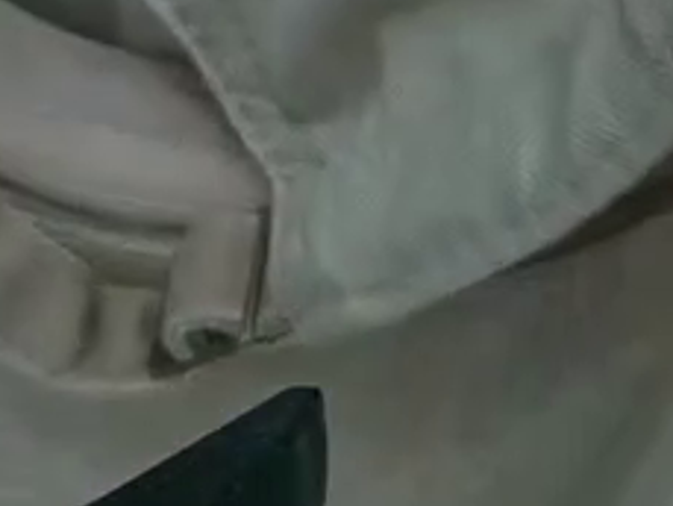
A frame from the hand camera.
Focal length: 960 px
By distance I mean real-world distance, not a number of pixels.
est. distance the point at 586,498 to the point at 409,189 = 6.2 cm
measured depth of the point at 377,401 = 16.0 cm
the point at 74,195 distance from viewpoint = 15.5 cm
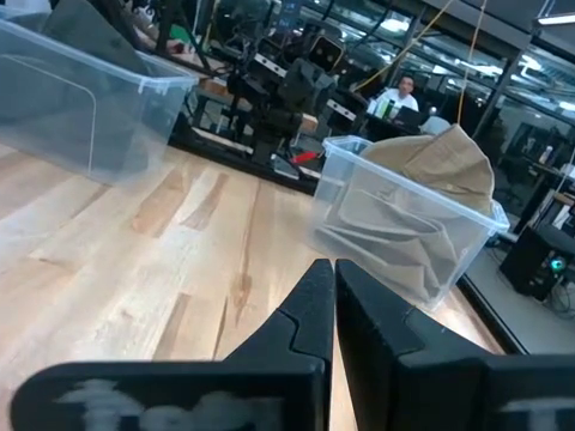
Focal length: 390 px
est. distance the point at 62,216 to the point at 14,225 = 4.7 cm
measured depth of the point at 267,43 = 63.9 cm
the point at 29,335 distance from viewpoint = 27.3 cm
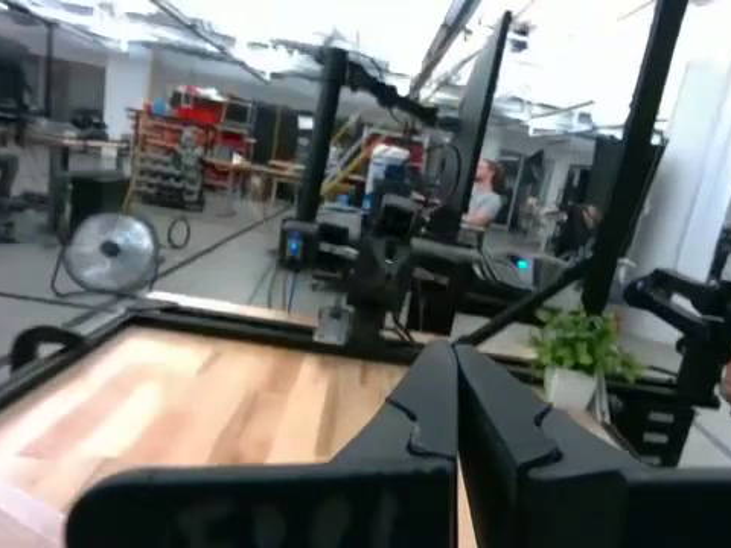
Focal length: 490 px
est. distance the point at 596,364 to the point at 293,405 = 47.7 cm
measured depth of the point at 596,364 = 76.0 cm
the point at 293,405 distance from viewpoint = 70.6 cm
